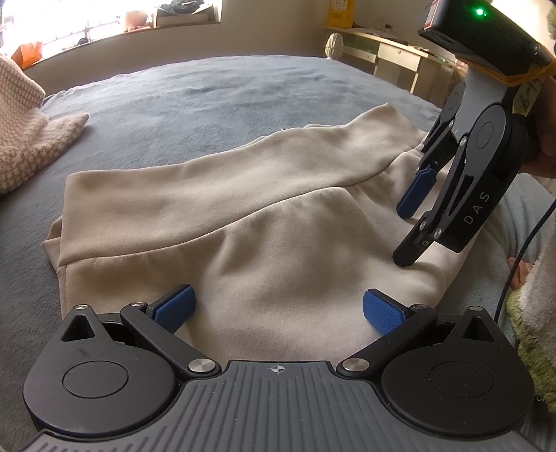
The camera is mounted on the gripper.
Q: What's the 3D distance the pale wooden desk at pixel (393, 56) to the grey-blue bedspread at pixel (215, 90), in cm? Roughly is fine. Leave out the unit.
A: 125
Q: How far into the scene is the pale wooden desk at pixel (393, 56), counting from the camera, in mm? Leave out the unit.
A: 1133
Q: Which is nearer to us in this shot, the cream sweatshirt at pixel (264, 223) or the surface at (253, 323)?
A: surface at (253, 323)
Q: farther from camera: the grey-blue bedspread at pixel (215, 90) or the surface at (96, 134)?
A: grey-blue bedspread at pixel (215, 90)
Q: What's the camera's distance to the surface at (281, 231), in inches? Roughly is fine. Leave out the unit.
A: 7
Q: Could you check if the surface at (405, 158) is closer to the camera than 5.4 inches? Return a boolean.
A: false
